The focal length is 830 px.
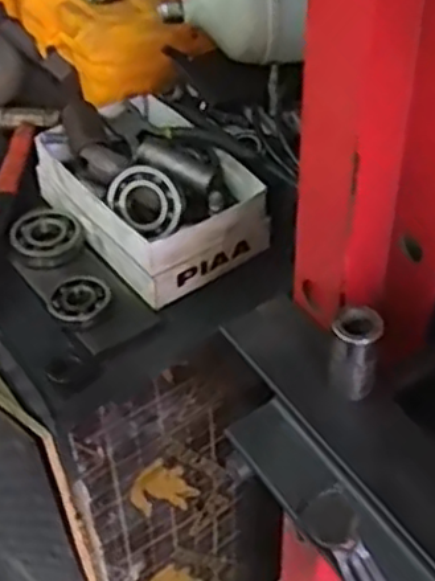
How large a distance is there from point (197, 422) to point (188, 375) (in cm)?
7.1

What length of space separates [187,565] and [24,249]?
42.4cm

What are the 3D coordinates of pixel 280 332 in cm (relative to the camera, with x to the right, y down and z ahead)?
(4.1, 2.7, 53.2)

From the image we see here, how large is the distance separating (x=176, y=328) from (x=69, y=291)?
0.101 m

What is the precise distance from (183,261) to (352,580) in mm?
492

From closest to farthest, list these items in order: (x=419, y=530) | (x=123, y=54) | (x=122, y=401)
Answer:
(x=419, y=530) → (x=122, y=401) → (x=123, y=54)

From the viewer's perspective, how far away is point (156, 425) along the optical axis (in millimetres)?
767

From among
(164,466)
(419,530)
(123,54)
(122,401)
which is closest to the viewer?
(419,530)

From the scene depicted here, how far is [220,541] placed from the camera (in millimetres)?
981

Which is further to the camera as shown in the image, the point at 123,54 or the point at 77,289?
the point at 123,54

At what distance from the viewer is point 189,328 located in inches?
29.27

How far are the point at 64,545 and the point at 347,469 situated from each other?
1.451ft

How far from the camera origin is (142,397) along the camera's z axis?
0.729 m

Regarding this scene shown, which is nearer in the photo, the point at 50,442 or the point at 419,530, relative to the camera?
the point at 419,530

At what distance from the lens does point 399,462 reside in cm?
48.0

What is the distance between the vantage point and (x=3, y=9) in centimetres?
108.3

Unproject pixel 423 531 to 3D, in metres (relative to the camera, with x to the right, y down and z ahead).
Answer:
(0.111, 0.129, 0.444)

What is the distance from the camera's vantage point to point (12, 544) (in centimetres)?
99.3

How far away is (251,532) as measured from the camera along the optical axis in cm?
100.5

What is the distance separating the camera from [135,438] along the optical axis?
760mm

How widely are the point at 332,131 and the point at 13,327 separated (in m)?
0.427

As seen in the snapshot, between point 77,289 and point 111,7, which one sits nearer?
point 77,289

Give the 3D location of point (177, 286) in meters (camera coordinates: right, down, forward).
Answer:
(-0.036, -0.004, 0.758)
